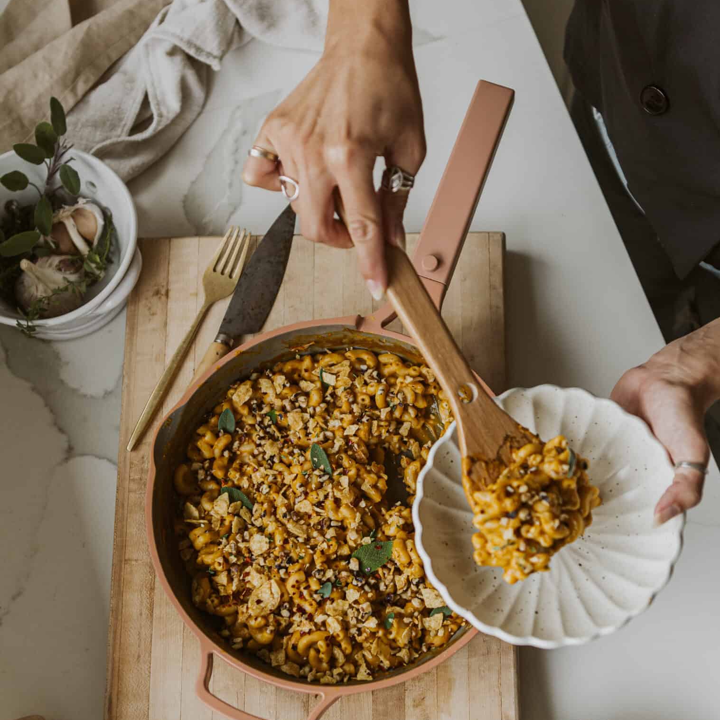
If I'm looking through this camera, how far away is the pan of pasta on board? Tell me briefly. Estimated at 95.4 cm.
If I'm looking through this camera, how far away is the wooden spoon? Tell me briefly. Estimated at 81.2 cm.
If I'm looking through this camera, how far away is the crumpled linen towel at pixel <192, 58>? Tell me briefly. Estimated at 107.8 cm.
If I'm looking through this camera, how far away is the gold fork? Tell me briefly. Estimated at 102.3 cm.
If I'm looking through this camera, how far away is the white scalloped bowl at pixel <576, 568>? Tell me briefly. Estimated at 84.5 cm.
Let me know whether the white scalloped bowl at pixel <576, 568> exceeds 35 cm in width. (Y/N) N
